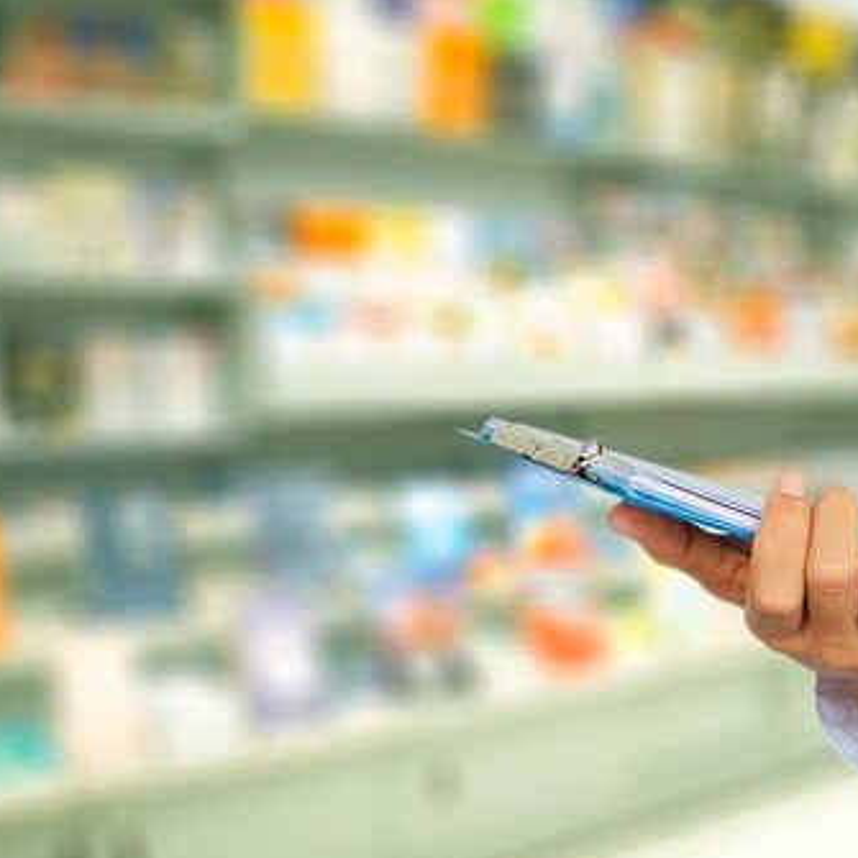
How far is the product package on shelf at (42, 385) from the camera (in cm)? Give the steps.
Opposite edges: (42, 329), (42, 430)
True size ≈ 22.7 cm
Apparent size = 430 - 329 = 101 px
Focal length ≈ 1320 px
Depth = focal length × true size / apparent size = 1320 × 22.7 / 101 = 296.7 cm
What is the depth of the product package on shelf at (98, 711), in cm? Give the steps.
Opposite edges: (89, 628), (107, 776)
True size ≈ 32.7 cm
Apparent size = √((107 - 89)² + (776 - 628)²) = 149 px
Depth = focal length × true size / apparent size = 1320 × 32.7 / 149 = 289.7 cm
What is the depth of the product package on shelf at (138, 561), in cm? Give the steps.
Opposite edges: (131, 489), (131, 617)
True size ≈ 29.4 cm
Apparent size = 617 - 489 = 128 px
Depth = focal length × true size / apparent size = 1320 × 29.4 / 128 = 303.2 cm
